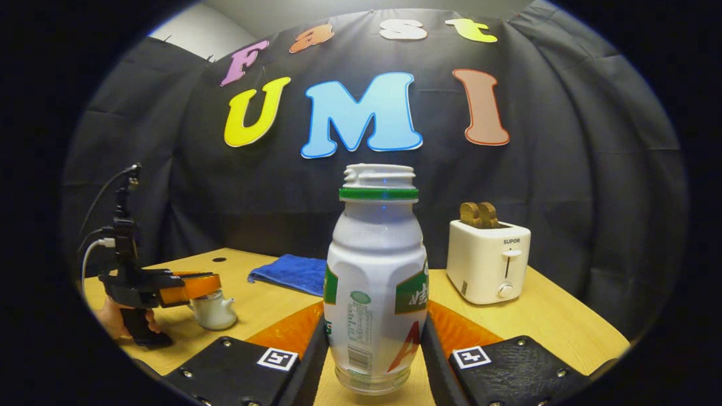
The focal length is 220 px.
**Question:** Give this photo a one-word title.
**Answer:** Workbench

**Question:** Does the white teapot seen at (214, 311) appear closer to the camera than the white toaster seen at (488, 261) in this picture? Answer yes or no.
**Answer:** yes

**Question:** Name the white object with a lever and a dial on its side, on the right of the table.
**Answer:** It's a toaster.

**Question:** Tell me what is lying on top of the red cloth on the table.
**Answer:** The cloth on the table is blue, not red, and nothing appears to be lying on it.

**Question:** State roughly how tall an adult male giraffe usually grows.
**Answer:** About 5 to 5.5 metres

